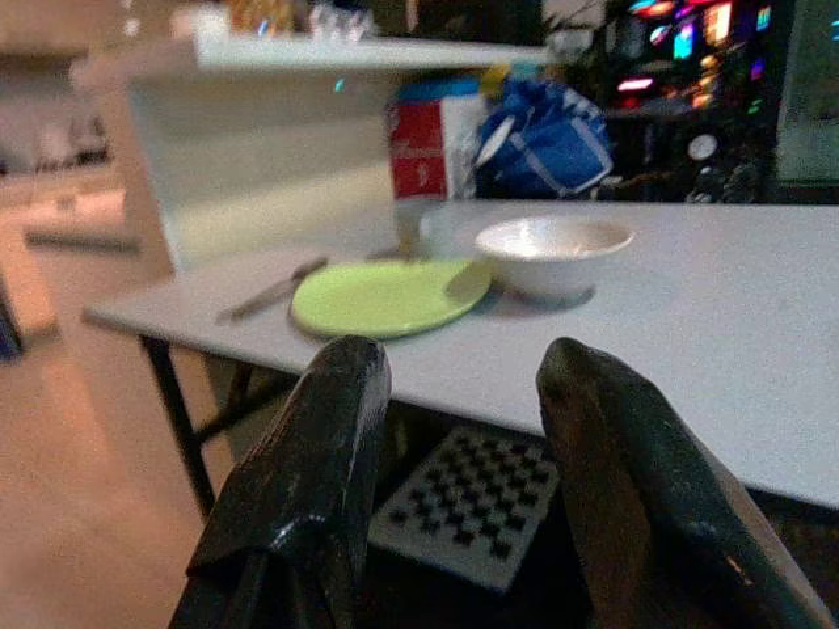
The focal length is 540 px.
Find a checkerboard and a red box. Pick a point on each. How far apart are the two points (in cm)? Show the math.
Checkerboard: at (475, 509), depth ~ 85.1 cm
Red box: at (417, 150), depth ~ 113.1 cm
Gap across the image ~ 66.4 cm
Depth gap = 113.1 - 85.1 = 28.0 cm
Total distance = sqrt(gap across the image**2 + depth gap**2) = sqrt(66.4**2 + 28.0**2) = 72.1 cm
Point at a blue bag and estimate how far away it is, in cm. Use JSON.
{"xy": [544, 138], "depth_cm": 106.9}
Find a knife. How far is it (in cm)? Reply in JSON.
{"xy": [272, 290], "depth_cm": 64.8}
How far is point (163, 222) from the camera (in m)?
0.79
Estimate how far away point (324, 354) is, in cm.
9.2
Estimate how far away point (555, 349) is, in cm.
10.4
